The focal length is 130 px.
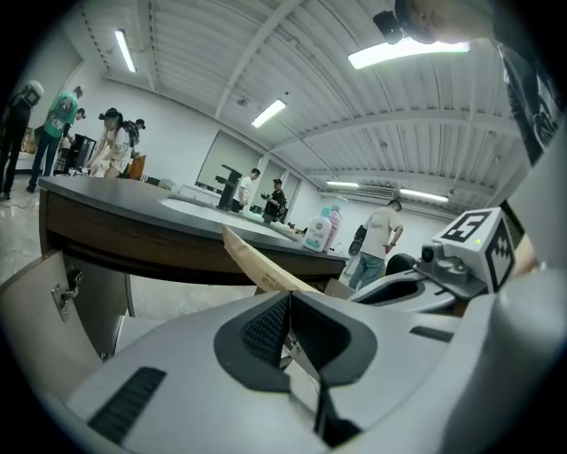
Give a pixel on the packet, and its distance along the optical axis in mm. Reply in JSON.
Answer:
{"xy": [257, 262], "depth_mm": 118}

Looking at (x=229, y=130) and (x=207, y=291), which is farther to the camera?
(x=229, y=130)

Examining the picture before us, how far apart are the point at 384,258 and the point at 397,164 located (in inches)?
91.63

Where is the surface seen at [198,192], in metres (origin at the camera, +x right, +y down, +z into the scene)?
(-2.046, -0.819, 2.807)

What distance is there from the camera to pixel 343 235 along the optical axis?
4635mm

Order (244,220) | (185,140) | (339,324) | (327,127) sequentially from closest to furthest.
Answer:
(339,324) < (244,220) < (327,127) < (185,140)

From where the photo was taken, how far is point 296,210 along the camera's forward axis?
16.258ft

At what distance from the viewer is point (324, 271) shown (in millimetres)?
412

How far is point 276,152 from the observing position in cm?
396.2

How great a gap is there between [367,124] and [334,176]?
2.306 meters

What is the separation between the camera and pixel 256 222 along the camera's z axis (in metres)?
0.641

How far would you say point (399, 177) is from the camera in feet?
8.177

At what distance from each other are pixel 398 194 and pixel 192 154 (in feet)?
19.025

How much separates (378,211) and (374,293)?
2.028 meters

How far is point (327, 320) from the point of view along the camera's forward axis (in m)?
0.064

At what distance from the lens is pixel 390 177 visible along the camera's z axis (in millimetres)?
2665

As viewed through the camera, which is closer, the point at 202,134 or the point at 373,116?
the point at 373,116

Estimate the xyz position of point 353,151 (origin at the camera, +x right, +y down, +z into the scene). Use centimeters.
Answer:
(159.3, -176.4, 265.2)
